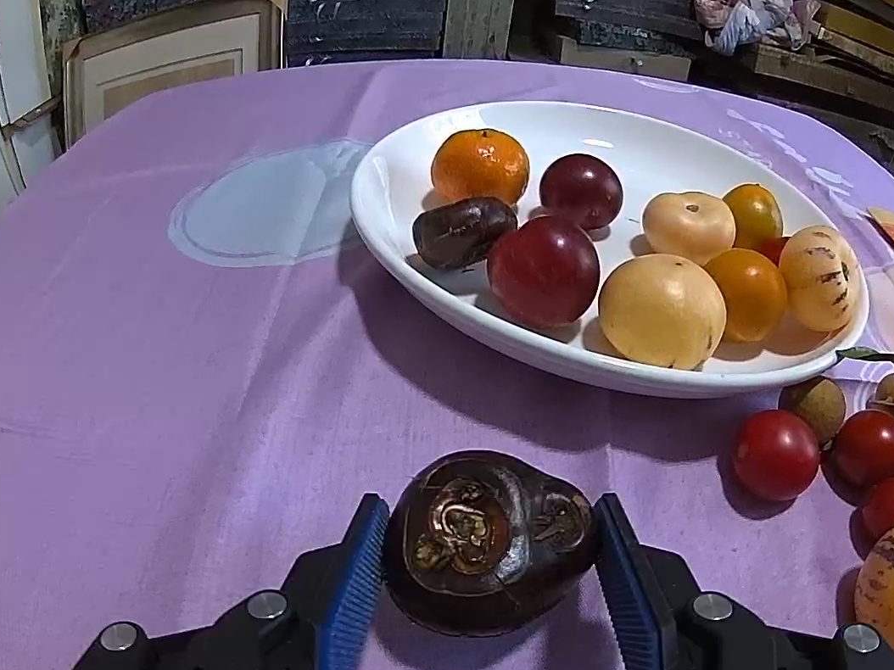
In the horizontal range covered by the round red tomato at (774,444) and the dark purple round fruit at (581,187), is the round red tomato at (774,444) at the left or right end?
right
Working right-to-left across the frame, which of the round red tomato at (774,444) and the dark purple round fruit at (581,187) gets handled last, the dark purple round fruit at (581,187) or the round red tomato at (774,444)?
the dark purple round fruit
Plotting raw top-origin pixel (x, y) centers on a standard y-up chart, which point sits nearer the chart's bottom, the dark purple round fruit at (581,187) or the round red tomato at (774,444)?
the dark purple round fruit
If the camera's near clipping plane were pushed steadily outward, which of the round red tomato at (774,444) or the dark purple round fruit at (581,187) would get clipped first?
the round red tomato
